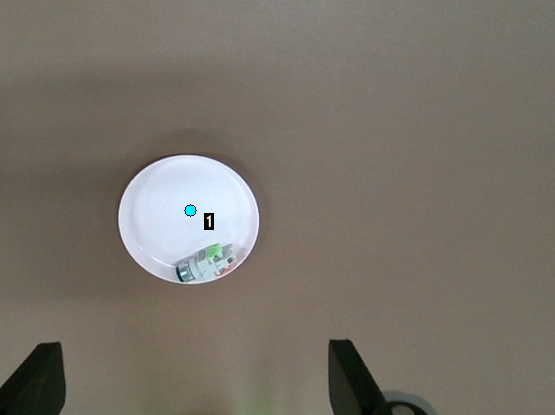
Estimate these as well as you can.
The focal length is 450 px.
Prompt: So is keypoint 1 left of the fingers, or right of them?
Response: left

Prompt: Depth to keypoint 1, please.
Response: 60 cm

